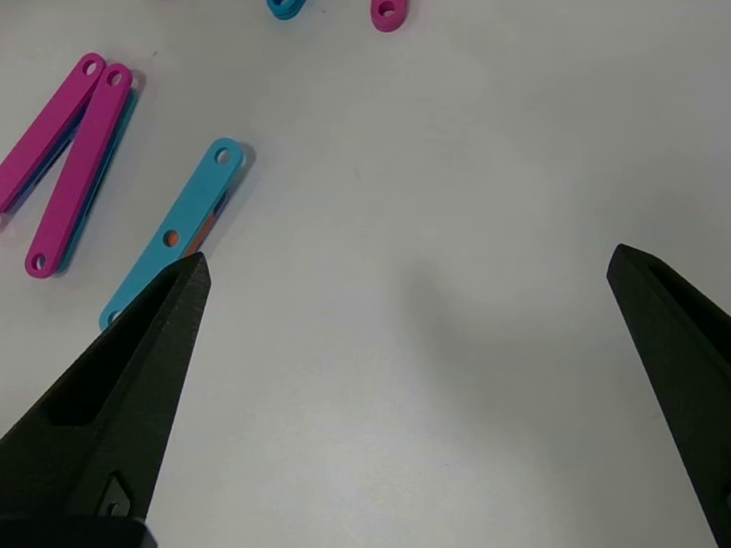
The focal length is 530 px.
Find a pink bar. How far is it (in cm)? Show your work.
Position in the image: (52, 238)
Edge pixels: (36, 277), (122, 65)
Span in pixels = √((122 − 36)² + (277 − 65)²) = 229 px
True span ≈ 12.8 cm
Depth = focal length × true span / span in pixels = 530 × 12.8 / 229 = 29.6 cm
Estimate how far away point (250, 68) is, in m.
0.29
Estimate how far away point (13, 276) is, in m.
0.30
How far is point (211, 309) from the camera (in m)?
0.27
